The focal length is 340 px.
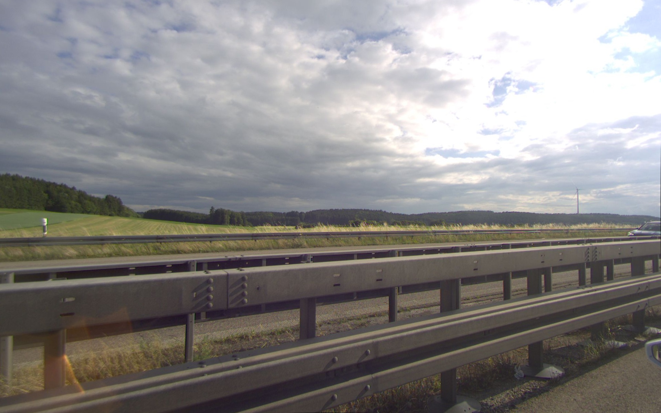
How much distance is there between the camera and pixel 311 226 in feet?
60.8

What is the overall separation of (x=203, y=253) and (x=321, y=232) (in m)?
6.72

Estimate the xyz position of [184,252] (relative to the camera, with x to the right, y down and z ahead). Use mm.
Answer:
(-5709, 1621, 13041)

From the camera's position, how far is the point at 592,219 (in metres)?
34.1

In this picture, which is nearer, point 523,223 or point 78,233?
point 78,233

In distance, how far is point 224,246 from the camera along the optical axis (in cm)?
1493

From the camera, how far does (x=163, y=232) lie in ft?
45.9

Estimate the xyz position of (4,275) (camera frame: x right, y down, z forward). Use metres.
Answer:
(-7.99, 1.55, 8.24)

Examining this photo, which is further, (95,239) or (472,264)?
(95,239)

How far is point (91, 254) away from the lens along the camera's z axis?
12.3 meters

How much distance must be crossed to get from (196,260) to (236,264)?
64.3 inches

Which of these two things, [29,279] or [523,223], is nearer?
[29,279]

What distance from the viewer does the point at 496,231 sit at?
25118 mm

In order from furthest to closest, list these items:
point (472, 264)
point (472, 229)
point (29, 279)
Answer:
point (472, 229) > point (472, 264) > point (29, 279)

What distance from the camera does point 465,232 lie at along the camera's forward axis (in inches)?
929

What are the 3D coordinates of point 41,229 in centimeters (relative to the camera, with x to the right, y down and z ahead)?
(-1039, 69, 1206)

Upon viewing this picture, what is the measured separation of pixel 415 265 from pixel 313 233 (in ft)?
25.7

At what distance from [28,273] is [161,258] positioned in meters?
3.37

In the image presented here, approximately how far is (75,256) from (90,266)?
2926 mm

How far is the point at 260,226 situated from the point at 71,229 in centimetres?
758

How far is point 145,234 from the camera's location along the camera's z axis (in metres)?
13.7

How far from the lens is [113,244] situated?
1316 cm

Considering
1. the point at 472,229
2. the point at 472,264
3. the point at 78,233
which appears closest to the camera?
the point at 472,264
